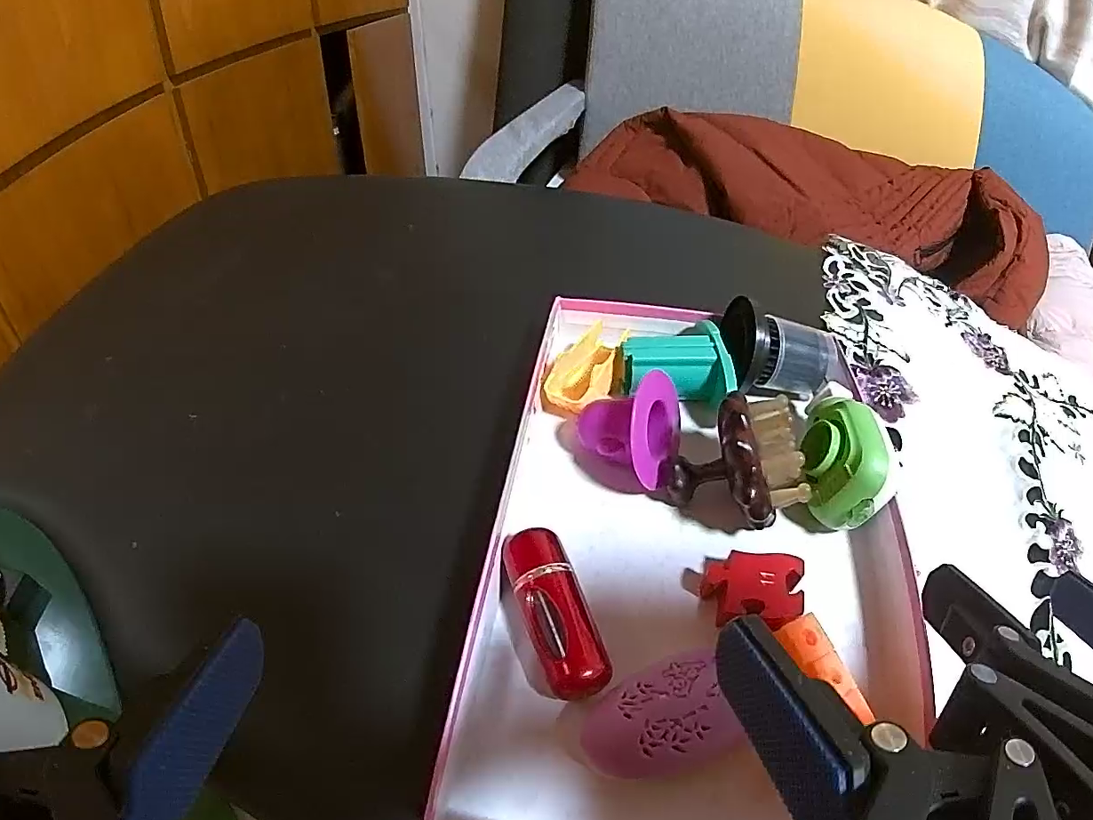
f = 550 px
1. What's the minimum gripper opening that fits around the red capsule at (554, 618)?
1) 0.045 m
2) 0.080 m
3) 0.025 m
3)
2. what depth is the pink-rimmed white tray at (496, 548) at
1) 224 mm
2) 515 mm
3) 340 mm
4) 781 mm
1)
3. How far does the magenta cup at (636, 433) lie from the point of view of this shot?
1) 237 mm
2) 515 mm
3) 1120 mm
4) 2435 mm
1)
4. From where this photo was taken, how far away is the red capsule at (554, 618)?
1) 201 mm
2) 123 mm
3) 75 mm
1)
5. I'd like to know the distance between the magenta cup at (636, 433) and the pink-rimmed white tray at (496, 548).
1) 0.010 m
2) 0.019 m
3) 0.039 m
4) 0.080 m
4)
